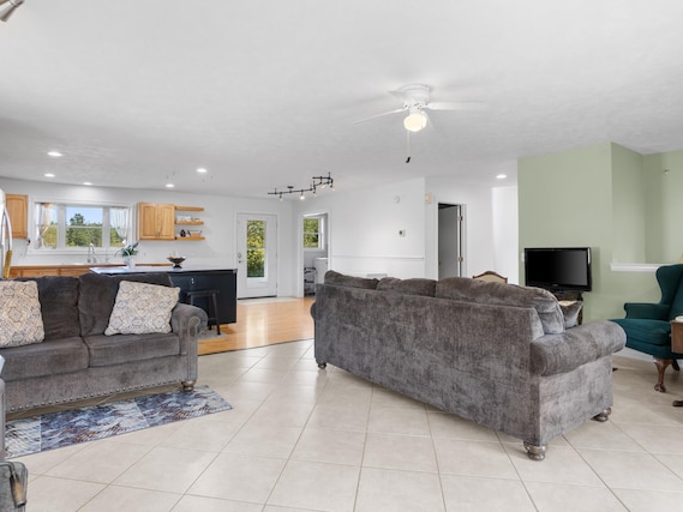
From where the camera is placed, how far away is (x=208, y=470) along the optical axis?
2.16 metres

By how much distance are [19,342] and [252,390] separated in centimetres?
170

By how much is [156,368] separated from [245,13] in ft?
8.49

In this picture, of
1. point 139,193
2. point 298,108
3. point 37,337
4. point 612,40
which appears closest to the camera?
point 612,40

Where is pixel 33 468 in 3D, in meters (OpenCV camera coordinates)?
(-1.65, 1.14, 2.15)

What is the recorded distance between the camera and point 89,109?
350 centimetres

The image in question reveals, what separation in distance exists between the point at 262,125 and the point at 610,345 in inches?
132

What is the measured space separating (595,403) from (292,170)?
4.75 metres

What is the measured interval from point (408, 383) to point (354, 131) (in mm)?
2523

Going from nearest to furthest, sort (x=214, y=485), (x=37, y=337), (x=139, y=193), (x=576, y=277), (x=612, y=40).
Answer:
(x=214, y=485) < (x=612, y=40) < (x=37, y=337) < (x=576, y=277) < (x=139, y=193)

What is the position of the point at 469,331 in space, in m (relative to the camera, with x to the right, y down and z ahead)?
(0.80, 0.47, 2.62)

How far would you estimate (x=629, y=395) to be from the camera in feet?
11.2

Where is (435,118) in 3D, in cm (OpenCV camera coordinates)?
(85, -127, 384)

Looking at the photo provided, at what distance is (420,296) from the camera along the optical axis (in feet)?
9.85

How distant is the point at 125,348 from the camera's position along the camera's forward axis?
9.99 ft

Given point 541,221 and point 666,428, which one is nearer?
point 666,428

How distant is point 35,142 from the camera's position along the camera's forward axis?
448 cm

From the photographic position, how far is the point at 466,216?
7.56 metres

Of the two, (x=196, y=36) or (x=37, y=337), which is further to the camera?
(x=37, y=337)

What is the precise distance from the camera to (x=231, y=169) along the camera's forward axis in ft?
20.1

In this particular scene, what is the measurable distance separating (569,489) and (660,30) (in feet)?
8.17

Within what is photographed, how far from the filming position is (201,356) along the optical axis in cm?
440

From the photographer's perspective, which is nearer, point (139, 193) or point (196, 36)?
point (196, 36)
